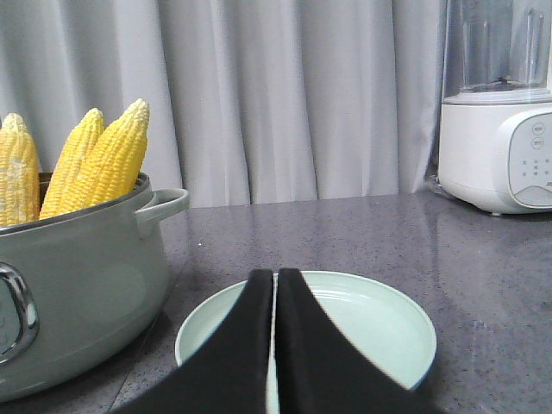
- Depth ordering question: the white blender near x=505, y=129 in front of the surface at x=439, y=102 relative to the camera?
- yes
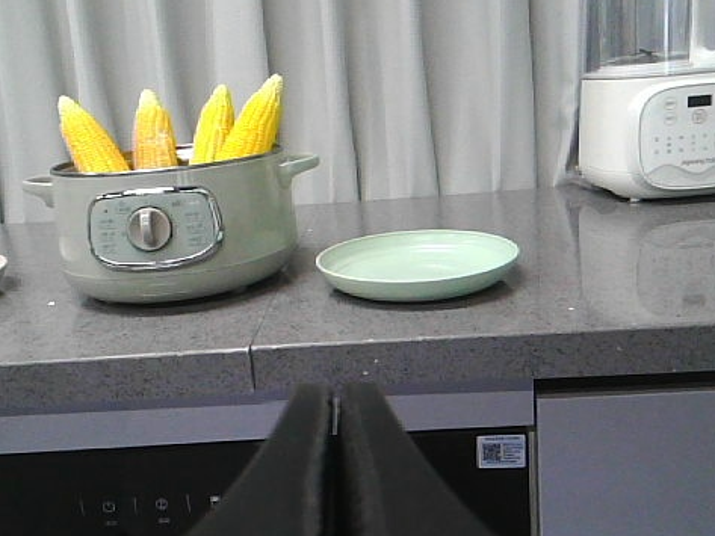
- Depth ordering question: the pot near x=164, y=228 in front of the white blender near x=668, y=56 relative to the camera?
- yes
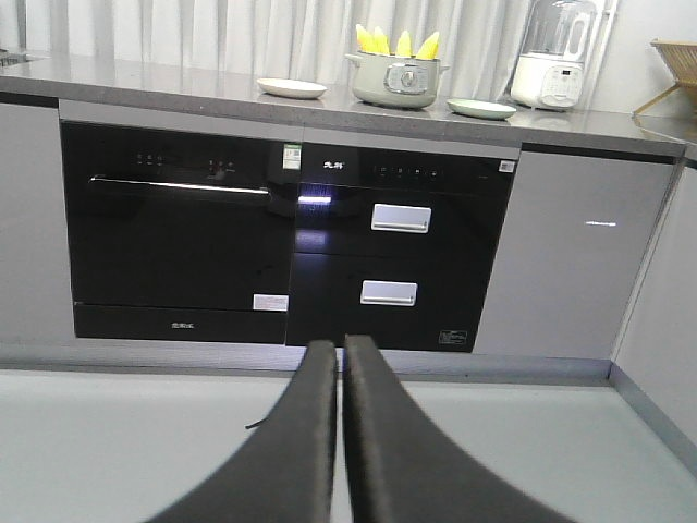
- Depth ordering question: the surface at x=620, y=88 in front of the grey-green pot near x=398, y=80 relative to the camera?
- no
